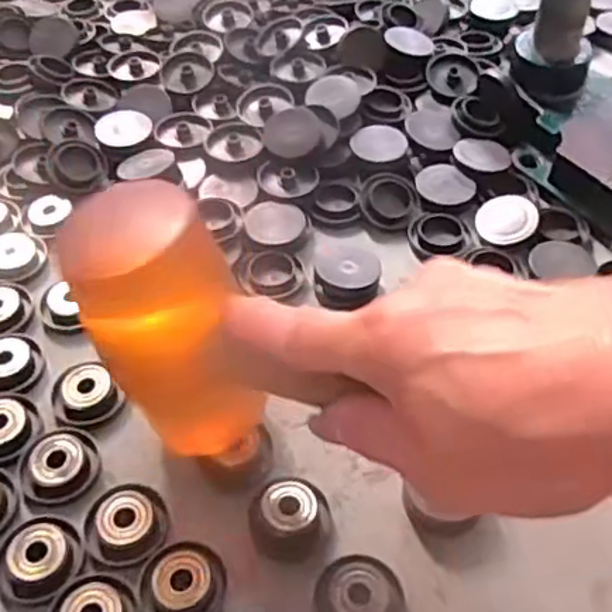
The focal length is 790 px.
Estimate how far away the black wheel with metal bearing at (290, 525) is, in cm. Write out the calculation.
Endpoints: (290, 477), (290, 562)
True size ≈ 3.3 cm
Size in pixels = 562 - 477 = 85 px
Depth = focal length × true size / size in pixels = 790 × 3.3 / 85 = 30.7 cm
